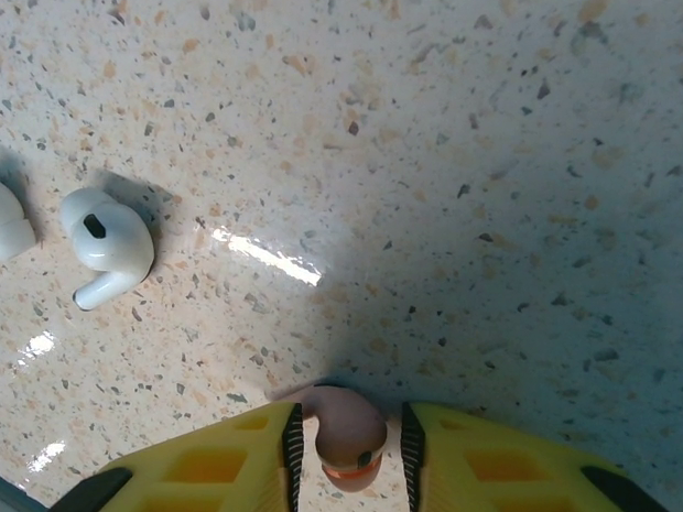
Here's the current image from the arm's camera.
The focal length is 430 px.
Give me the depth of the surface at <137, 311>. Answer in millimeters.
About 111 mm.
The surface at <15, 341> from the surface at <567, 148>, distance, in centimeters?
About 16.0 cm.
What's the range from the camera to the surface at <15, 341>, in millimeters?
135 mm.
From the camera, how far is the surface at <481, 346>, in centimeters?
It's about 8.0 cm away.
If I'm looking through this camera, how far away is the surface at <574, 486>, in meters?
Close to 0.057 m.
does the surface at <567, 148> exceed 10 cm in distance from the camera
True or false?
false
